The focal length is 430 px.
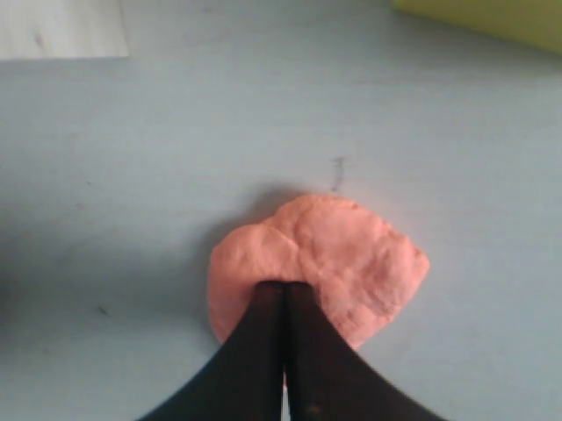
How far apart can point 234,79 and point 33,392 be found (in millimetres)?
133

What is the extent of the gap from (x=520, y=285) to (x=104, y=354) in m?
0.128

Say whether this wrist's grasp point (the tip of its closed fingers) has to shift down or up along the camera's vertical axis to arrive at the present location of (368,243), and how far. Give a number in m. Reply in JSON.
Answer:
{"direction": "up", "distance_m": 0.021}

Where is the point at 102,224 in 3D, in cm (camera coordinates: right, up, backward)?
(-5.2, -1.0, -12.7)

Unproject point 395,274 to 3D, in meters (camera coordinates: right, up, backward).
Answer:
(0.029, -0.021, -0.109)

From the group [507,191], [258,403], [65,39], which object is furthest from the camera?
[507,191]

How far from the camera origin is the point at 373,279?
110mm

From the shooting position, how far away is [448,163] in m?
0.109

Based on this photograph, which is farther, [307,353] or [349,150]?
[349,150]

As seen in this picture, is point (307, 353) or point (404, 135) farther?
point (404, 135)

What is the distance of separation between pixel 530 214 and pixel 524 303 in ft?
0.085

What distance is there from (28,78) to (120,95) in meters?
0.025

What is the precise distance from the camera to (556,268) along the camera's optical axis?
0.375ft

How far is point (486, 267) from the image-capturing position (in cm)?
11.6

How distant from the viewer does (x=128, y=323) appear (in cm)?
13.8

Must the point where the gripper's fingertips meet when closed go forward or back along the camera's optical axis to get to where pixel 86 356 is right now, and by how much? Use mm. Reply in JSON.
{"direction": "forward", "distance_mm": 25}

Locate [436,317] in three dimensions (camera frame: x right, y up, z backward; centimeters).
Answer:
(4.4, -3.6, -12.3)

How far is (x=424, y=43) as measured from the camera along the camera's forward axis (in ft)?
0.329

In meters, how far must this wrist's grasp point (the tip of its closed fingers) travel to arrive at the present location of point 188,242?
0.034

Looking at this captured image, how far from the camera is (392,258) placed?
108 millimetres

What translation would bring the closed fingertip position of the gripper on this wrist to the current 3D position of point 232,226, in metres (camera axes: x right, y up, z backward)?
(-0.015, 0.024, -0.002)

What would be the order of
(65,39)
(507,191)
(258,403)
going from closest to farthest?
1. (258,403)
2. (65,39)
3. (507,191)

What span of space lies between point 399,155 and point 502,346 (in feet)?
0.211

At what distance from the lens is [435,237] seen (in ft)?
0.378

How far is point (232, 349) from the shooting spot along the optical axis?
3.21 inches

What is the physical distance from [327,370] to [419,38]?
0.075m

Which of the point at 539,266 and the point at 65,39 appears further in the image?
the point at 539,266
